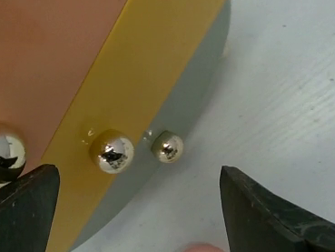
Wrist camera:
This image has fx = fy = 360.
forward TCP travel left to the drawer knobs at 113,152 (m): 0.025
